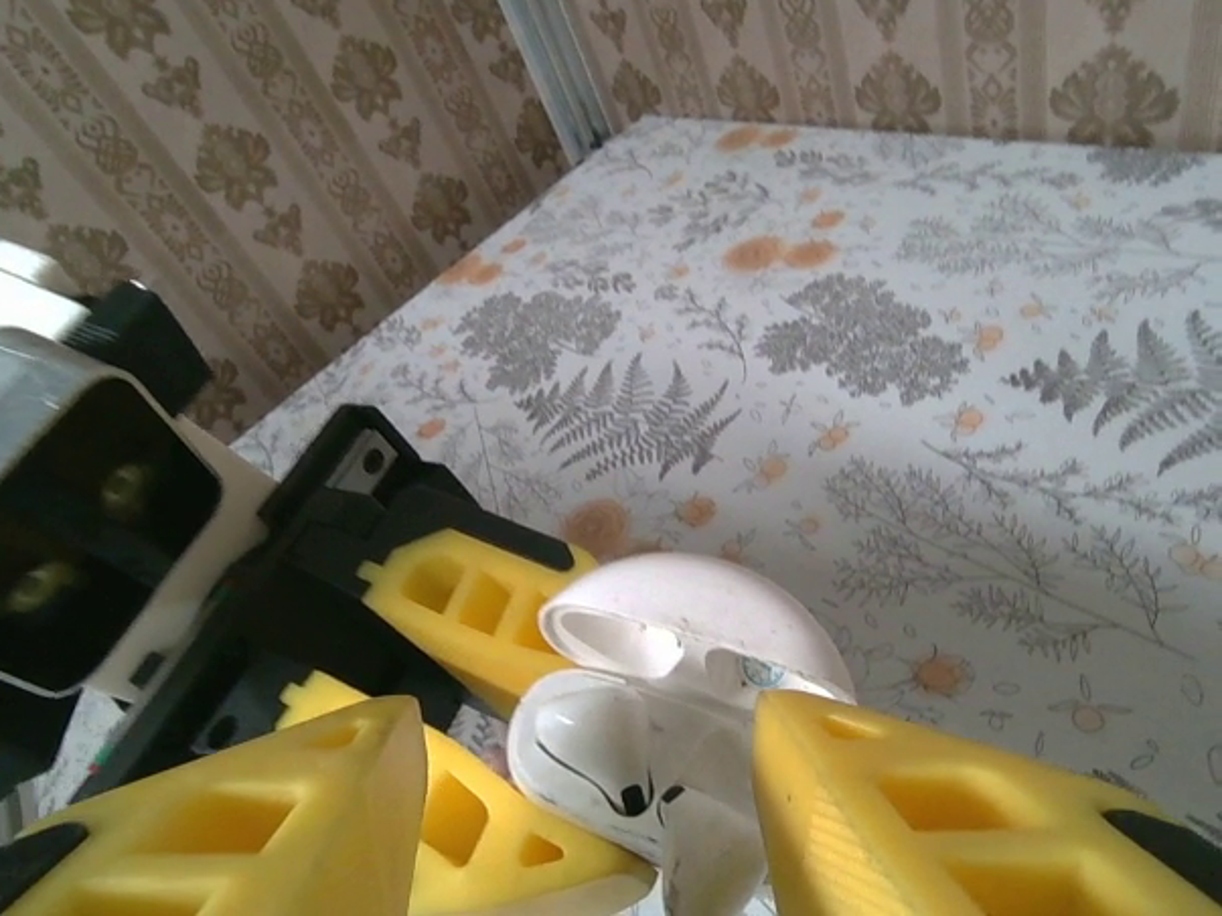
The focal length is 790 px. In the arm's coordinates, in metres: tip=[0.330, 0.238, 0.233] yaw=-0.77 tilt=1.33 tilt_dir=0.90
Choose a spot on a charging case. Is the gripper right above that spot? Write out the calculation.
Charging case: at (629, 738)
Going straight down, the gripper lands at: (655, 814)
Offset right in the image ~ -0.001 m
Offset up in the image ~ 0.009 m
Image right, in the arm's axes = (cos(yaw), sin(yaw)) = (cos(-0.77), sin(-0.77)) = (0.718, -0.696)
Image up, in the arm's axes = (-sin(yaw), cos(yaw)) = (0.696, 0.718)
Move = offset right * image right + offset up * image up = -0.001 * (0.718, -0.696) + 0.009 * (0.696, 0.718) = (0.006, 0.007) m
Goal = tip + move = (0.330, 0.238) + (0.006, 0.007) = (0.336, 0.245) m
Distance to move = sqrt(0.006**2 + 0.007**2) = 0.009 m
Lined up (within 0.02 m)? 0.009 < 0.02, so yes
